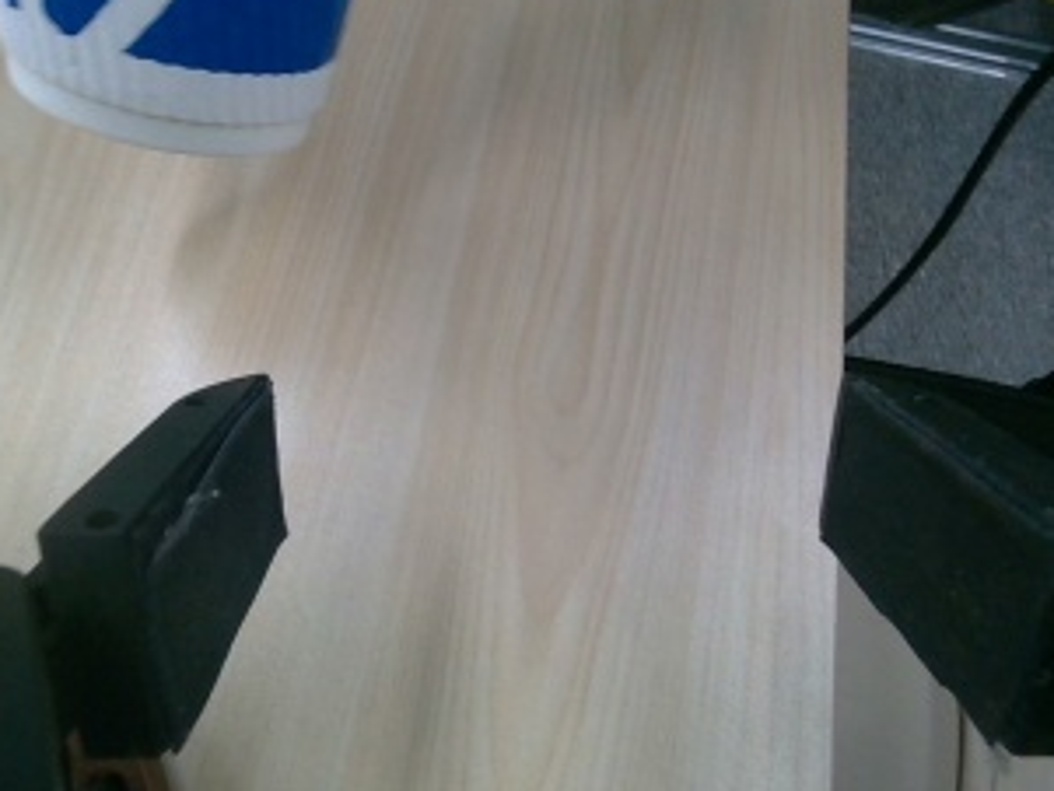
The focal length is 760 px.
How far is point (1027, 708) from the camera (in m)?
0.07
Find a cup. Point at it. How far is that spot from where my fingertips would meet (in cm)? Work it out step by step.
Where the fingertips would meet: at (545, 422), depth: about 11.4 cm
Cup: at (166, 47), depth: about 12.7 cm
Ahead = object depth - fingertip depth = 12.7 - 11.4 = 1.3 cm
Right of the fingertips: about -6.2 cm
Down from the fingertips: about -6.2 cm
Straight-line distance = sqrt(ahead^2 + right^2 + down^2) = sqrt(1.3^2 + (-6.2)^2 + (-6.2)^2) = 8.9 cm
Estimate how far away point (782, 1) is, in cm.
25.1
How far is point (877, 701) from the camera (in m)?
0.26
